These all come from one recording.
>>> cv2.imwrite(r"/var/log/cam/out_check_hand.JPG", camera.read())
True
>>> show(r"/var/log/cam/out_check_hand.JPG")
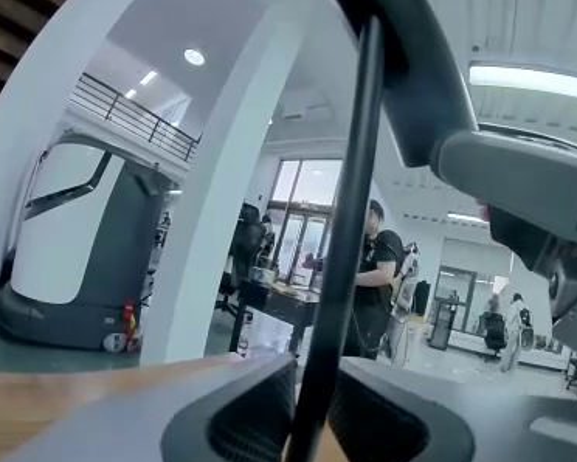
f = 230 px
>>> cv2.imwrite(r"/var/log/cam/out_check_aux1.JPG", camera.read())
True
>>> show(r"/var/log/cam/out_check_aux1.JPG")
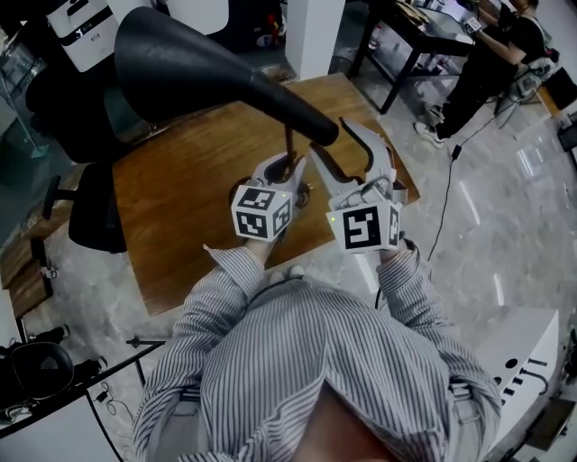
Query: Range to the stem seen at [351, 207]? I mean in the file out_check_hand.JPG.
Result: Approximately 7.5 centimetres.
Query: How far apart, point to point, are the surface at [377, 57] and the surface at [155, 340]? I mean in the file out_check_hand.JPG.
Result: I'd say 123.2 centimetres.
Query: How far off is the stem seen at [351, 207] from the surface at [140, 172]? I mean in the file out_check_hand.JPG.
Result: About 135.1 centimetres, straight-line.
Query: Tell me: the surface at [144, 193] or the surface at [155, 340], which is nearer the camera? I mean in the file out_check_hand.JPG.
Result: The surface at [155, 340], by the look of it.
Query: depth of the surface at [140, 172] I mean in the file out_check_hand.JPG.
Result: Roughly 112.4 centimetres.
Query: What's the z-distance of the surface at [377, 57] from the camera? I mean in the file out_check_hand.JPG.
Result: The depth is 7.9 centimetres.
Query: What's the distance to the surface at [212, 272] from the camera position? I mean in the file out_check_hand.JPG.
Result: It's roughly 104.3 centimetres from the lens.
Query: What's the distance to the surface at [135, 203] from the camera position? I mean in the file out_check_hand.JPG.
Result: Around 113.3 centimetres.
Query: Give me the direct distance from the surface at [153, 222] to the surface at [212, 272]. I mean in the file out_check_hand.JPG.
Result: Around 51.2 centimetres, point to point.
